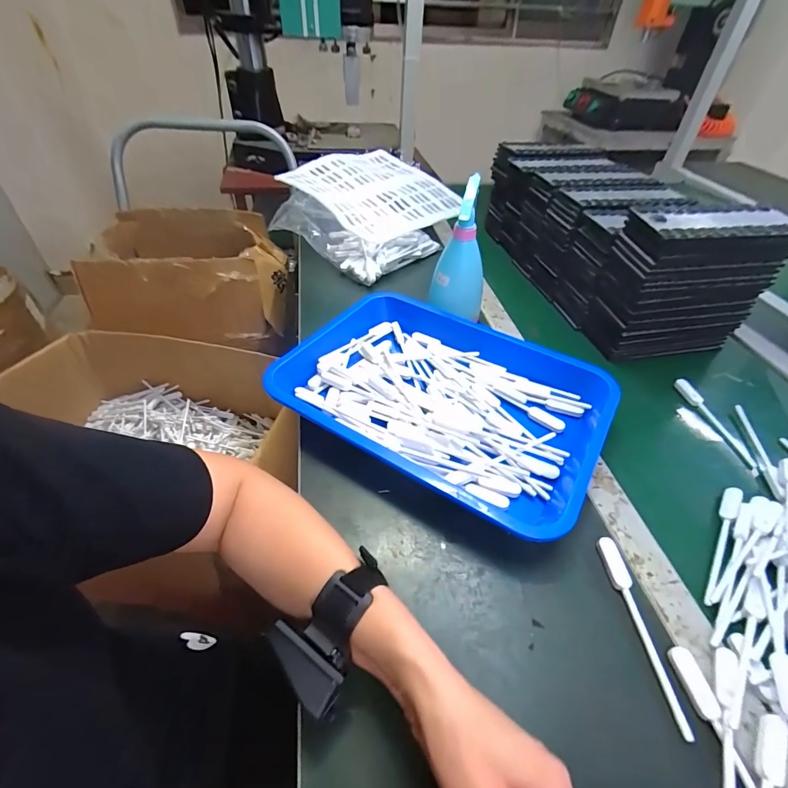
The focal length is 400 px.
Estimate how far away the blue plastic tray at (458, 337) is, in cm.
49.5
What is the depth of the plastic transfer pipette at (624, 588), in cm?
33.3
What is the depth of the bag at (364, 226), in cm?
83.4
